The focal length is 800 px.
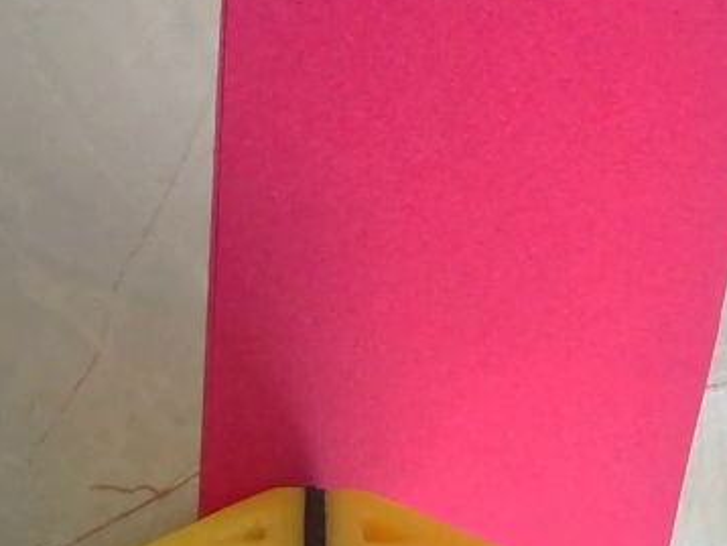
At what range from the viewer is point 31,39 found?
0.061 metres

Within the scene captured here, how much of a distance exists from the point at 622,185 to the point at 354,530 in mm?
65

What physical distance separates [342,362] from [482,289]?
0.075ft

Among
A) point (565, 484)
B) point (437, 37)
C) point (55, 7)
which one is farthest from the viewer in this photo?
point (565, 484)

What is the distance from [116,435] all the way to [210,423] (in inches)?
0.40

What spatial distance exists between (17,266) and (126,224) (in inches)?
0.40

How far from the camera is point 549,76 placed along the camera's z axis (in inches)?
3.95

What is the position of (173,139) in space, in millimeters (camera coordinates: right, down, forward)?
(-17, -12, 71)

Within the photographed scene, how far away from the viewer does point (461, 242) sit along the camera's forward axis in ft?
0.324

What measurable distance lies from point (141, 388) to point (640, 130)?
0.261 feet

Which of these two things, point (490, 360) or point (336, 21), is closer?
point (336, 21)

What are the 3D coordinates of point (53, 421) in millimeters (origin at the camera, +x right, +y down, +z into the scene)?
(-28, 14, 72)

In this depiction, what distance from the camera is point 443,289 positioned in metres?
0.099

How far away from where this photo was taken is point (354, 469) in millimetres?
98

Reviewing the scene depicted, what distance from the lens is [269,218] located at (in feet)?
0.262

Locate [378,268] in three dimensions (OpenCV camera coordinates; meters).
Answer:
(0.002, -0.001, 0.091)

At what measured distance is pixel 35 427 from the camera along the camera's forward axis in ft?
0.232

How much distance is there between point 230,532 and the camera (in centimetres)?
7.9

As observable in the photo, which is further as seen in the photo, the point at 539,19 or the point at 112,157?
the point at 539,19

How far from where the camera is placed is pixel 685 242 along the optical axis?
5.22 inches

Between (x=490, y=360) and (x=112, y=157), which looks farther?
(x=490, y=360)

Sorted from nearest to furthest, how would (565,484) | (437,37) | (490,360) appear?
(437,37), (490,360), (565,484)
